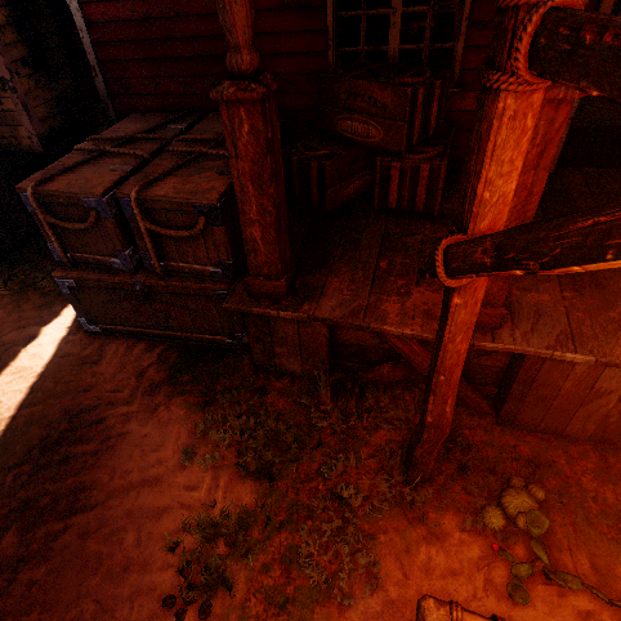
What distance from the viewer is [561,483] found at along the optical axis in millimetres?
3282

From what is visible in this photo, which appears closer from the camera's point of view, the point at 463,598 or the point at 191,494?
the point at 463,598

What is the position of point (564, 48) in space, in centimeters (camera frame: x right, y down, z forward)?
(69, -72, 116)

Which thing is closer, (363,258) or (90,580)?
(90,580)

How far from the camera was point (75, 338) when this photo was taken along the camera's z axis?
15.3 ft

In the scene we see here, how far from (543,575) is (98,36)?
23.5ft

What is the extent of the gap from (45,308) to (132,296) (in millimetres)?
1795

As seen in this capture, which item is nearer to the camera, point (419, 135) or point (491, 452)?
point (491, 452)

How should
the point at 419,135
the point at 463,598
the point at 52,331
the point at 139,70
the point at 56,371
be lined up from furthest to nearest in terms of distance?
1. the point at 139,70
2. the point at 52,331
3. the point at 56,371
4. the point at 419,135
5. the point at 463,598

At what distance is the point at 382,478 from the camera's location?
3.32 metres

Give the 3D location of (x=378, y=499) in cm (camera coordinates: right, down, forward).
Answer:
(51, 145, 326)

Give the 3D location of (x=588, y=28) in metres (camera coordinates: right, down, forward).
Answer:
(0.70, -0.72, 1.08)

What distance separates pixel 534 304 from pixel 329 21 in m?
3.60

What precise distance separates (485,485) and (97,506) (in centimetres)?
305

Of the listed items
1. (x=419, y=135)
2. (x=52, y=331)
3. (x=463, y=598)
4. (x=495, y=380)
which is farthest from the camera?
(x=52, y=331)

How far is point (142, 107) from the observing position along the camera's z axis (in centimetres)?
560

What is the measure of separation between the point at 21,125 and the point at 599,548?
8.59 meters

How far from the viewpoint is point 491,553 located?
9.82ft

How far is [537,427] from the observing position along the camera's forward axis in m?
3.59

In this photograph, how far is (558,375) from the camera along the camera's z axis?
10.3ft

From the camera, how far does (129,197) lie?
342 cm

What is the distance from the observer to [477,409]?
3750 millimetres

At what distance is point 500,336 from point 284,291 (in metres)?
1.67
